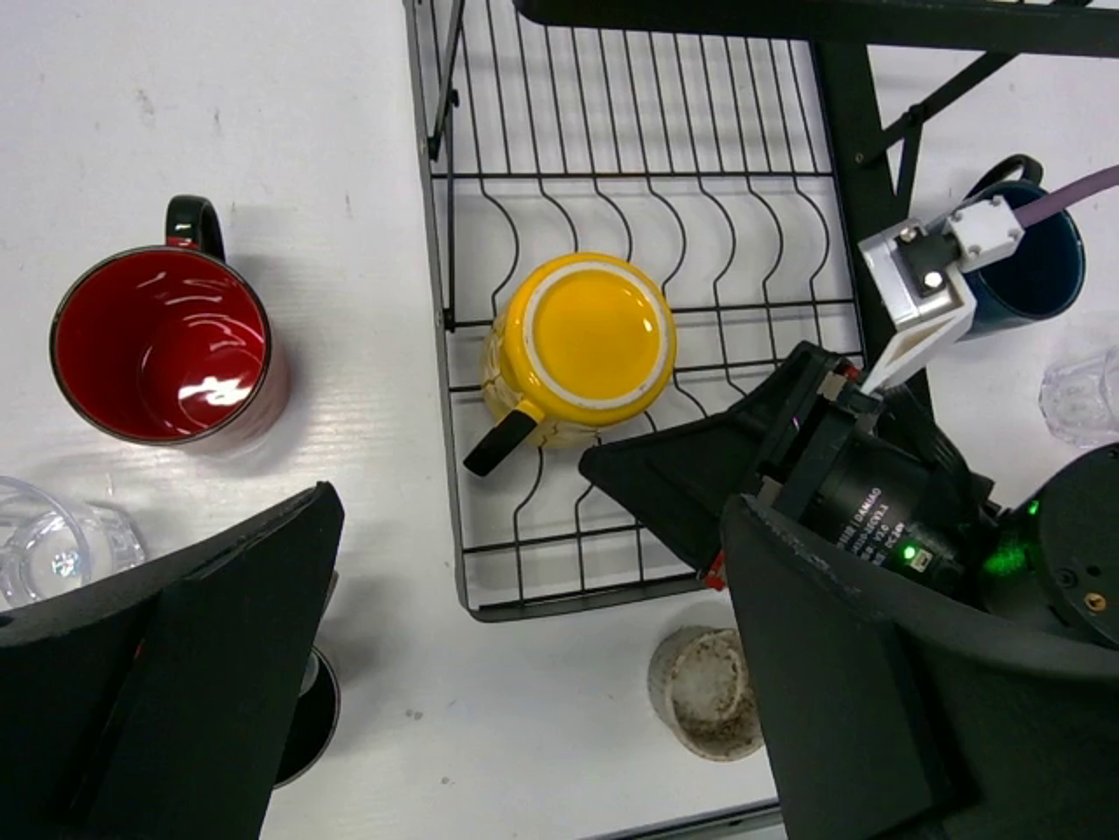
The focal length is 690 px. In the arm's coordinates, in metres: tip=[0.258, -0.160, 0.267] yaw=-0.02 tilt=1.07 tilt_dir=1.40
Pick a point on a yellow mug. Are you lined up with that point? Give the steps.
Yellow mug: at (581, 349)
Going straight down, the gripper lands at: (433, 525)
Error right in the image ≈ 0.054 m
Error up in the image ≈ 0.079 m
Image right, in the arm's axes = (cos(yaw), sin(yaw)) = (cos(-0.02), sin(-0.02)) = (1.000, -0.020)
Image up, in the arm's axes = (-sin(yaw), cos(yaw)) = (0.020, 1.000)
Move = error right × image right + error up × image up = 0.054 × (1.000, -0.020) + 0.079 × (0.020, 1.000) = (0.056, 0.078) m
New position = tip + move = (0.258, -0.160) + (0.056, 0.078) = (0.314, -0.082) m
Length of the move = √(0.056² + 0.078²) = 0.096 m
Lined up (within 0.02 m)? 0.096 ≥ 0.02, so no
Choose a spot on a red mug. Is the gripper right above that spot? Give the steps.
Red mug: at (165, 350)
Going straight down, the gripper lands at: (433, 525)
Error right in the image ≈ -0.149 m
Error up in the image ≈ 0.090 m
Image right, in the arm's axes = (cos(yaw), sin(yaw)) = (cos(-0.02), sin(-0.02)) = (1.000, -0.020)
Image up, in the arm's axes = (-sin(yaw), cos(yaw)) = (0.020, 1.000)
Move = error right × image right + error up × image up = -0.149 × (1.000, -0.020) + 0.090 × (0.020, 1.000) = (-0.147, 0.093) m
New position = tip + move = (0.258, -0.160) + (-0.147, 0.093) = (0.111, -0.067) m
Length of the move = √((-0.147)² + 0.093²) = 0.174 m
Lined up (within 0.02 m)? 0.174 ≥ 0.02, so no
